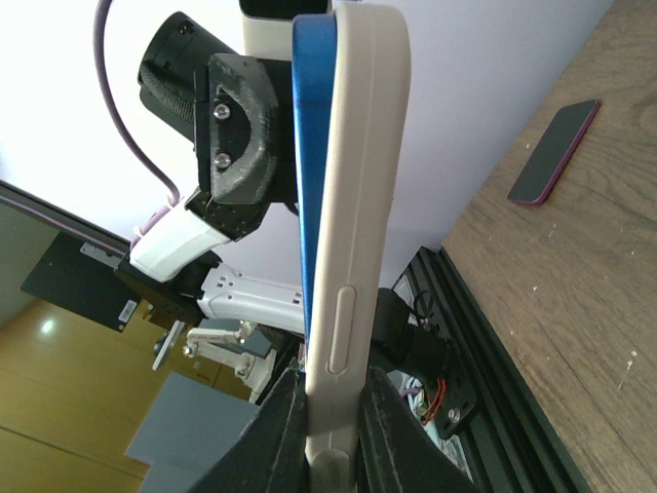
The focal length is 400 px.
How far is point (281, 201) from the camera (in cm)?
21.1
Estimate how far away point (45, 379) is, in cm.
320.9
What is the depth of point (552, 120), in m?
0.548
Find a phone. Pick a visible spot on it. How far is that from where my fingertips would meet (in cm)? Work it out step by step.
Where the fingertips would meet: at (333, 391), depth ≈ 9.5 cm
Phone: at (569, 125), depth ≈ 50.8 cm
Forward = object depth - fingertip depth = 50.8 - 9.5 = 41.3 cm
Right of the fingertips ≈ 30.9 cm
Down from the fingertips ≈ -18.9 cm
Straight-line distance = √(forward² + right² + down²) = √(41.3² + 30.9² + (-18.9)²) = 54.9 cm
